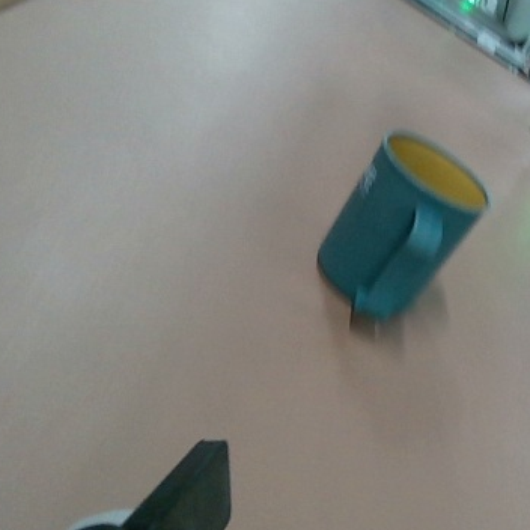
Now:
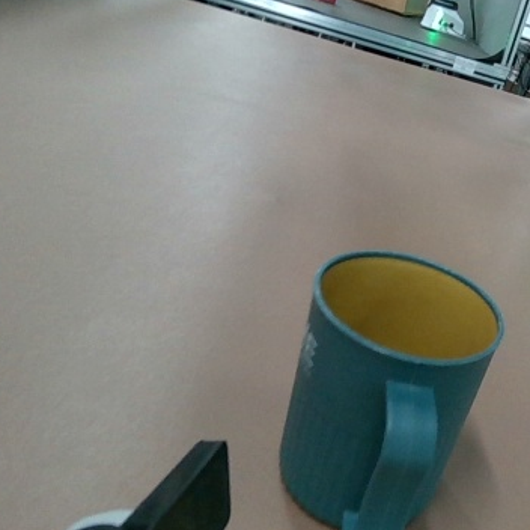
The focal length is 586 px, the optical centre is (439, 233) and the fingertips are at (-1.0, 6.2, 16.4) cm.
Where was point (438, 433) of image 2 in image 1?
[440, 243]
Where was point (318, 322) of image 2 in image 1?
[382, 162]
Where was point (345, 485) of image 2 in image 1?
[367, 268]
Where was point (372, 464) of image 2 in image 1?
[394, 252]
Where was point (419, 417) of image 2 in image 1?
[432, 228]
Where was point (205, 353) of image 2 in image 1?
[271, 183]
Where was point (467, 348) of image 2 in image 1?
[467, 202]
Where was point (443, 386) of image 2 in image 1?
[449, 219]
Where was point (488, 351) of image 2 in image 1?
[480, 209]
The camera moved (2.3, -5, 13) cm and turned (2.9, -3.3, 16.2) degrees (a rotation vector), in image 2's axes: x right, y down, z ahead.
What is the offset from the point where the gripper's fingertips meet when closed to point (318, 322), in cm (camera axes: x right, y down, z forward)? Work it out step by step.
Match in image 1: (382, 162)
Lens distortion: small
Without the rotation = (382, 162) rotated by (-2.9, 3.3, -16.2) degrees = (402, 206)
Parallax in y = 206 − 322 = -116 px
Pixels from centre = 206 − 233 = -27 px
Depth = (focal length × move down − pixels from centre × move ahead) ÷ parallax = (586 × (-5) − (-27) × 13) ÷ (-116) = (-2930 − (-351)) ÷ (-116) = -2579 ÷ (-116) = 22.2 cm
Right of the camera = (x − centre x) × depth ÷ focal length = (318 − 439) × 22.2 ÷ 586 = -4.6 cm
Down from the camera = (y − centre y) × depth ÷ focal length = (322 − 233) × 22.2 ÷ 586 = 3.4 cm
From the fingertips = (right, down, depth) − fingertips = (-4.6, 3.4, 22.2) − (-1.0, 6.2, 16.4) = (-3.6, -2.8, 5.8) cm
If I closed now, would that point be between the fingertips? no
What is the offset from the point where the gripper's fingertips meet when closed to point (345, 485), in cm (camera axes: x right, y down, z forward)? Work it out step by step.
Match in image 1: (367, 268)
Lens distortion: small
Without the rotation = (367, 268) rotated by (-2.9, 3.3, -16.2) degrees = (417, 311)
Parallax in y = 311 − 485 = -174 px
Pixels from centre = 311 − 233 = 78 px
Depth = (focal length × move down − pixels from centre × move ahead) ÷ parallax = (586 × (-5) − 78 × 13) ÷ (-174) = (-2930 − 1014) ÷ (-174) = -3944 ÷ (-174) = 22.7 cm
Right of the camera = (x − centre x) × depth ÷ focal length = (345 − 439) × 22.7 ÷ 586 = -3.6 cm
Down from the camera = (y − centre y) × depth ÷ focal length = (485 − 233) × 22.7 ÷ 586 = 9.8 cm
From the fingertips = (right, down, depth) − fingertips = (-3.6, 9.8, 22.7) − (-1.0, 6.2, 16.4) = (-2.6, 3.6, 6.3) cm
If I closed now, would that point be between the fingertips? no
